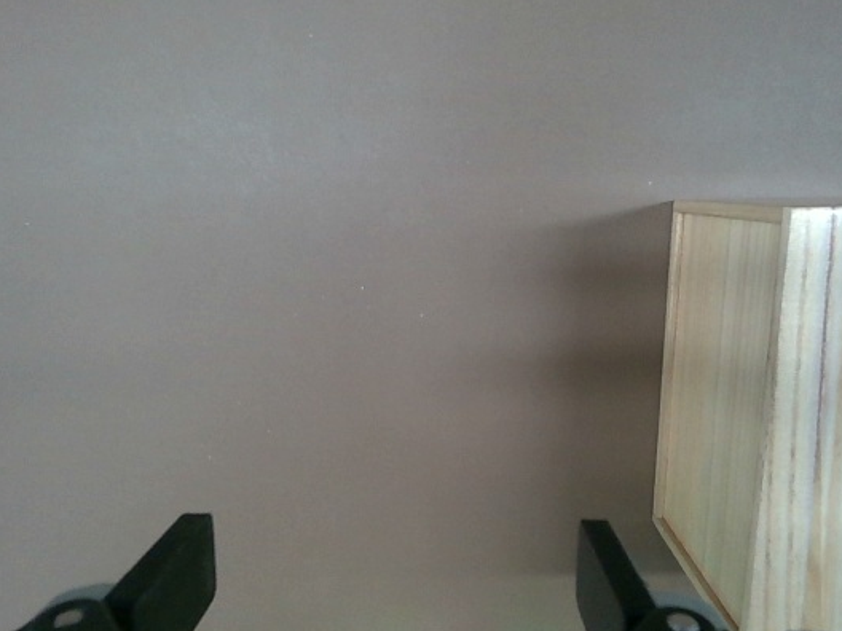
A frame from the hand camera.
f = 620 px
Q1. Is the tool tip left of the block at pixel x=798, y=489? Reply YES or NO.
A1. YES

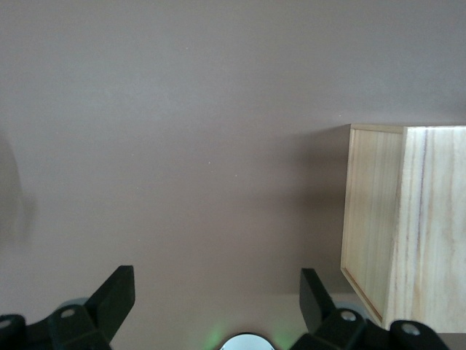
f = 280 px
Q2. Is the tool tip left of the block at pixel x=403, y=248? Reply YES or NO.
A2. YES

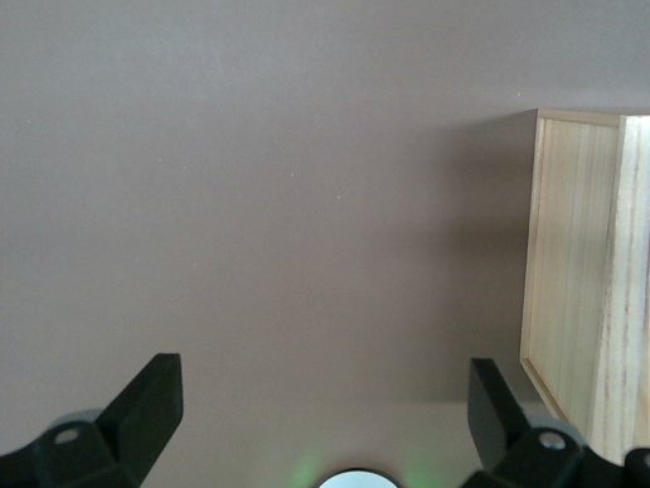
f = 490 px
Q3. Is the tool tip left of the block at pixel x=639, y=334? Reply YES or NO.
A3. YES

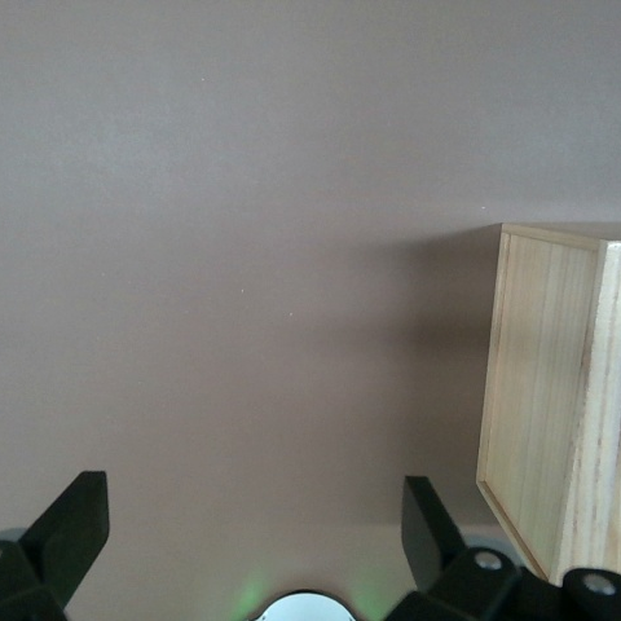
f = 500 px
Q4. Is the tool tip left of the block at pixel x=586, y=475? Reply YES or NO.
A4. YES

